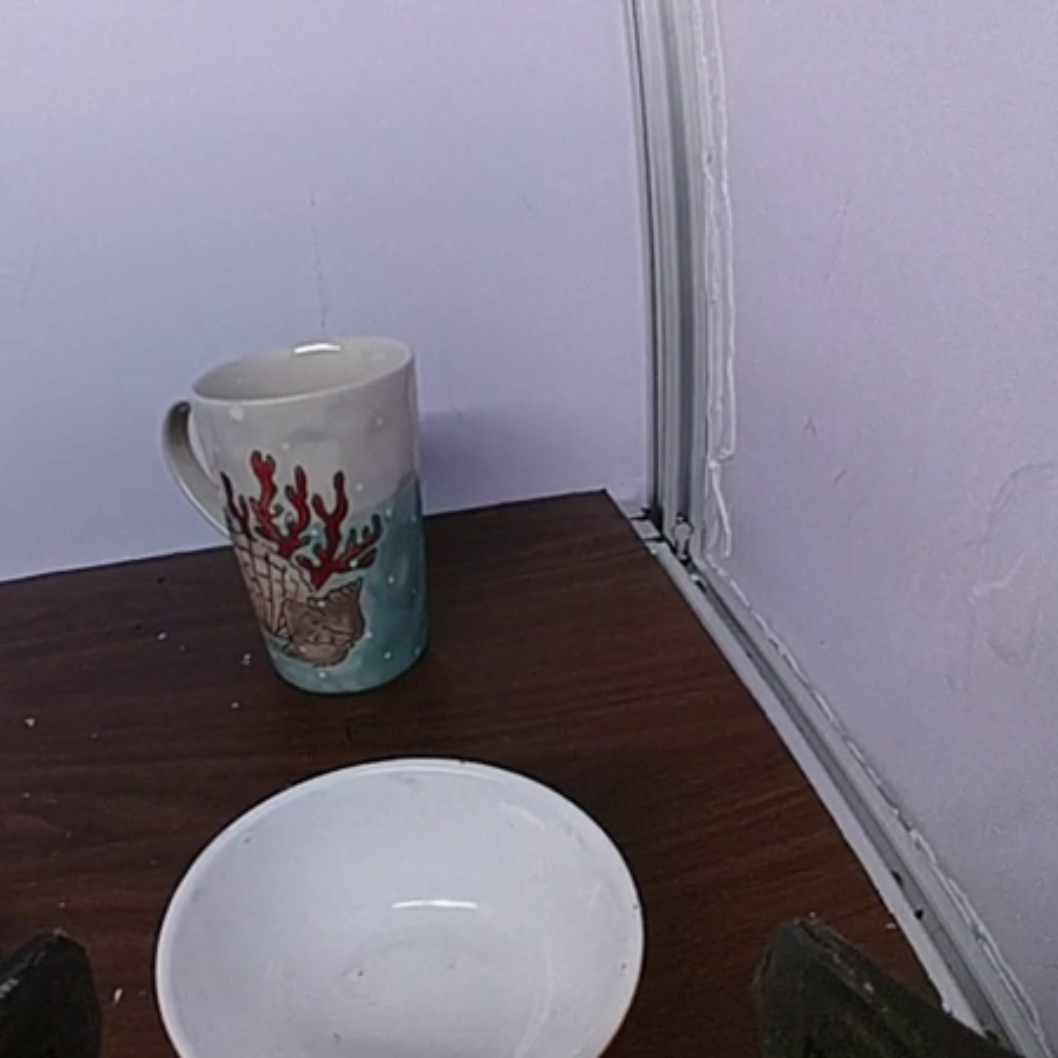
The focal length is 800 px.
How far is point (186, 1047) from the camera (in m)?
0.148
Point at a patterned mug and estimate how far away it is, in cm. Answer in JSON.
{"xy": [302, 471], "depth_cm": 29.2}
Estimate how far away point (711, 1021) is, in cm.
19.0
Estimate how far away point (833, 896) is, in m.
0.218
